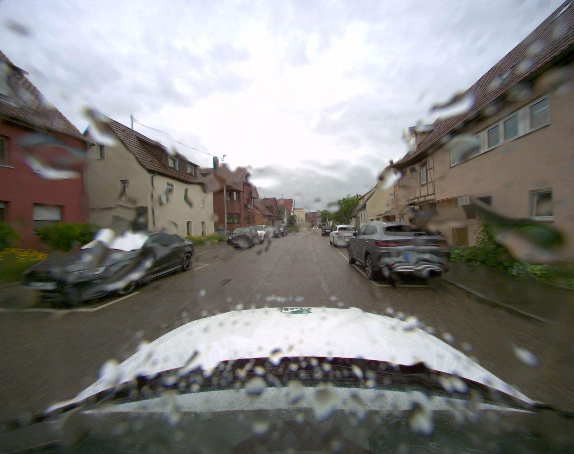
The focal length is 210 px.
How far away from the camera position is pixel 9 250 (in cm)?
688

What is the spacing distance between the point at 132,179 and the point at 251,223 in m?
21.7

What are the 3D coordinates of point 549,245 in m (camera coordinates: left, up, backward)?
(-7.58, -0.57, -6.30)

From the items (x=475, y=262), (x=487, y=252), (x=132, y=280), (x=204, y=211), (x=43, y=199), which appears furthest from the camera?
(x=204, y=211)

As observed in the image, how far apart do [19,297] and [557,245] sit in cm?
1273

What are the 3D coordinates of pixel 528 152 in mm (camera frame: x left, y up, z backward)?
(-7535, 2288, -6820)

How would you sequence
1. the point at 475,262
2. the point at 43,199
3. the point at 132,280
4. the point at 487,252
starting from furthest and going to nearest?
1. the point at 43,199
2. the point at 475,262
3. the point at 487,252
4. the point at 132,280

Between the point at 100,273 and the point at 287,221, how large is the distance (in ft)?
244

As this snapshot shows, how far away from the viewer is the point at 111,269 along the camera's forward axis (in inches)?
183

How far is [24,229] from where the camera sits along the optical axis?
26.9 feet

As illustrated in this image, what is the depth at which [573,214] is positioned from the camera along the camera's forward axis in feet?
18.6

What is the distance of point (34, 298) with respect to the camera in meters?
4.02

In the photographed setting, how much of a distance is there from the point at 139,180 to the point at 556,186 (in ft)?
64.1

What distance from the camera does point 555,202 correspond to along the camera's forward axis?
6089 millimetres

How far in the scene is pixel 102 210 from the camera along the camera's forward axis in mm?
14798

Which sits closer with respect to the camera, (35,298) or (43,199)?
(35,298)

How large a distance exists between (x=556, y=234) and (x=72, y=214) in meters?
18.0

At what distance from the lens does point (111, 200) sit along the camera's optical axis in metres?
14.5

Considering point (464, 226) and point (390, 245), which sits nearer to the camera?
point (390, 245)

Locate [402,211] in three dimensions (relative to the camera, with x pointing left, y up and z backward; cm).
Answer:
(-899, 114, -1739)

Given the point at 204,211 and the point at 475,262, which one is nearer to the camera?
the point at 475,262

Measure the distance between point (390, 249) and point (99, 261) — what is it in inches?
246

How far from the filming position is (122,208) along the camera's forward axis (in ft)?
47.8
